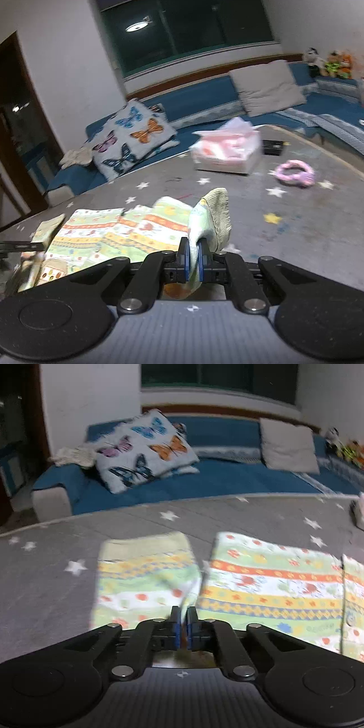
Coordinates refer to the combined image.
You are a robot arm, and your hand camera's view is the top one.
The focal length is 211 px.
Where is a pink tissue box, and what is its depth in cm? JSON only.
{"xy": [226, 154], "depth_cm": 38.3}
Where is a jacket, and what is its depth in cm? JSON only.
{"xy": [125, 231], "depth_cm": 33.5}
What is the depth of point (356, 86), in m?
1.171
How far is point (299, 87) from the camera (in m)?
1.602
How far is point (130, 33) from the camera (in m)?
1.915
